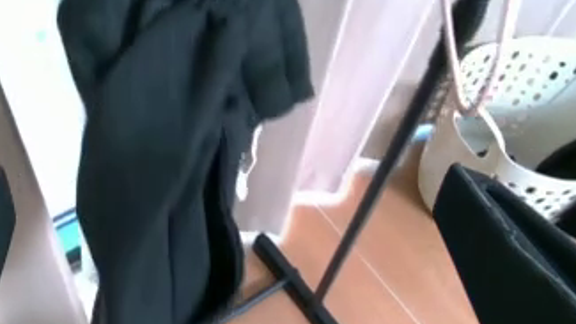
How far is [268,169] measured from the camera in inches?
44.71

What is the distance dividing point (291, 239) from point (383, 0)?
2.066ft

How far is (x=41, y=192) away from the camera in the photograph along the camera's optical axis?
0.748 m

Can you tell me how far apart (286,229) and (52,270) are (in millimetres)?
629

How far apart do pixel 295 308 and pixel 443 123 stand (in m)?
0.524

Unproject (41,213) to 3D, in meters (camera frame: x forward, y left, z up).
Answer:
(0.767, 0.346, -0.071)

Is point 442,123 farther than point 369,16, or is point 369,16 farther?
point 442,123

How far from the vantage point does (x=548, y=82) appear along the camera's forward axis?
4.998ft

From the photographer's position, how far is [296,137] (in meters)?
1.067

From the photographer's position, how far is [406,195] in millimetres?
1532

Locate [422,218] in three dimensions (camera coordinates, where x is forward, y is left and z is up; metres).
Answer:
(1.495, -0.323, -0.144)

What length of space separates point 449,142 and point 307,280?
433mm

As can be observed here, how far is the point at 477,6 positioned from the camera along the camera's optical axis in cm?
60.5

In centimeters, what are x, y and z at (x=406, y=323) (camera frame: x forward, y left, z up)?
(131.5, -25.7, -35.9)

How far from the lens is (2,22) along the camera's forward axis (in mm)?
541

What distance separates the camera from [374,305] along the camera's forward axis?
1.328 meters

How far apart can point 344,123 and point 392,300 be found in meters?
0.428

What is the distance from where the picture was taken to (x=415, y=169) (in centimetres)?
158.4
